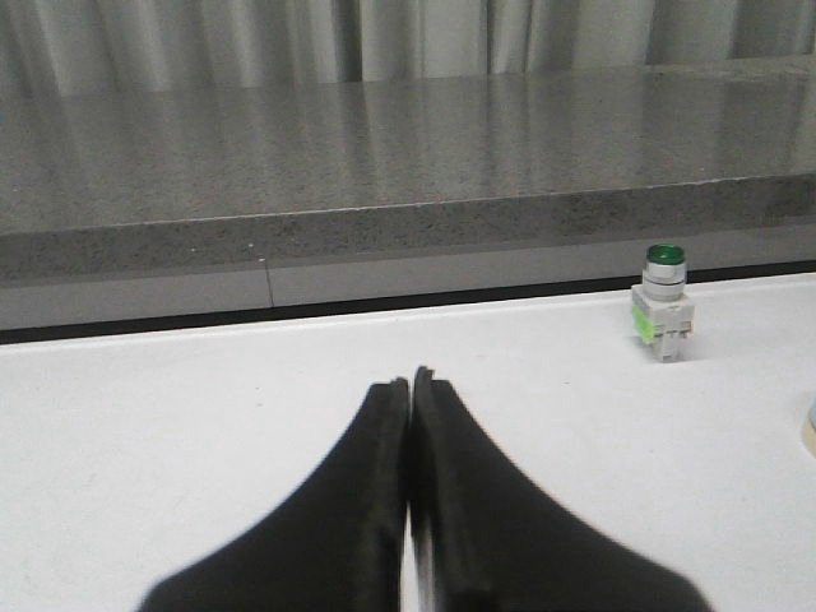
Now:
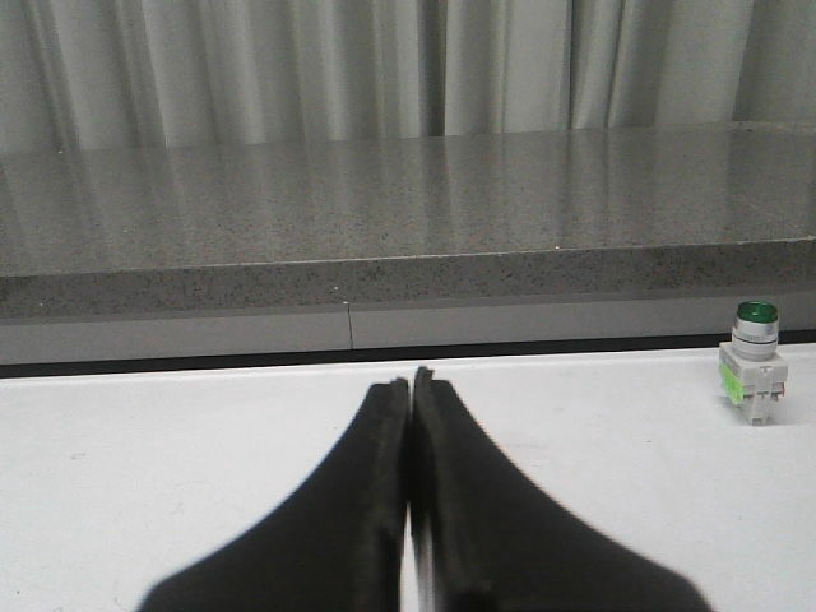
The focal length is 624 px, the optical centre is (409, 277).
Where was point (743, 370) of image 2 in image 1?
[654, 310]
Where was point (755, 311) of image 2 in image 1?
[664, 254]
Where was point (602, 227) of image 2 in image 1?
[520, 175]
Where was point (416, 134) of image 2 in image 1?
[333, 80]
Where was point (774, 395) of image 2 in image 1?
[682, 333]
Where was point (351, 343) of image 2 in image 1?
[270, 301]
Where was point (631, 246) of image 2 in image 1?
[548, 193]
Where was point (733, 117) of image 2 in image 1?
[647, 61]
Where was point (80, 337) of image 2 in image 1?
out of view
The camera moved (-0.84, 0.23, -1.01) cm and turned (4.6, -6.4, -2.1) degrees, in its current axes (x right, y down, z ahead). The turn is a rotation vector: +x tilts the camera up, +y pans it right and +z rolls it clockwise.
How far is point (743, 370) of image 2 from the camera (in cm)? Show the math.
Match in image 1: (654, 310)
Lens distortion: small
Corrected for the turn = (654, 310) rotated by (-4.6, 6.4, 2.1) degrees = (739, 375)
Disparity in y = 375 - 370 = 5 px, too small to triangulate
Depth ≈ 41.4 cm
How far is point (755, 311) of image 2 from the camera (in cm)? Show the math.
Match in image 1: (664, 254)
Lens distortion: small
Corrected for the turn = (664, 254) rotated by (-4.6, 6.4, 2.1) degrees = (750, 315)
Disparity in x = 750 - 755 = -5 px, too small to triangulate
Depth ≈ 41.1 cm
